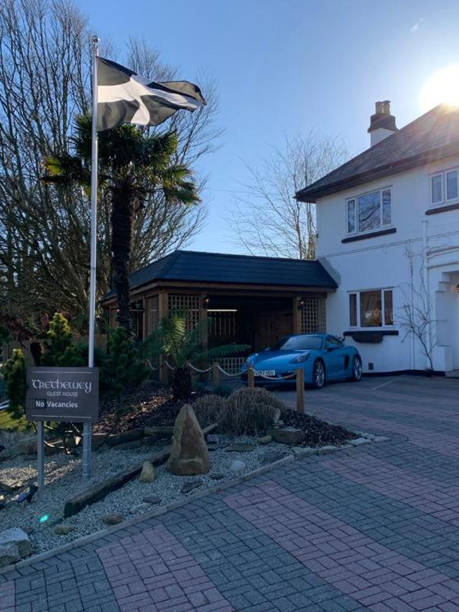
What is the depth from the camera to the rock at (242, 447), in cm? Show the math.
Opposite edges: (225, 448), (255, 447)
True size across the line of sight ≈ 38.5 cm
Size in the image = sqrt((255 - 225)^2 + (448 - 447)^2) = 30 px
Focal length ≈ 570 px
Distance from the camera = focal length * true size / size in the image = 570 * 38.5 / 30 = 731.5 cm
